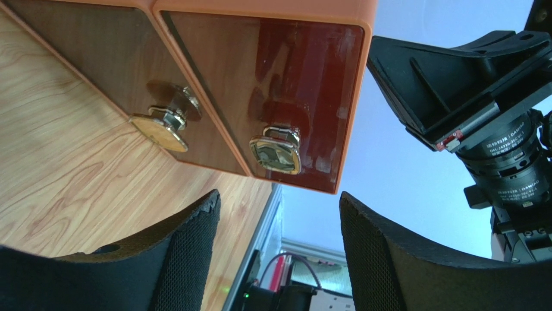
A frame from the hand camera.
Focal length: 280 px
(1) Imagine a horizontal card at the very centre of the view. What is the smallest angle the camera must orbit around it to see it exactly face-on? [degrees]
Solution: 77
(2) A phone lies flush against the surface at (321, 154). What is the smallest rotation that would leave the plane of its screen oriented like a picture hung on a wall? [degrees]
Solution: 1
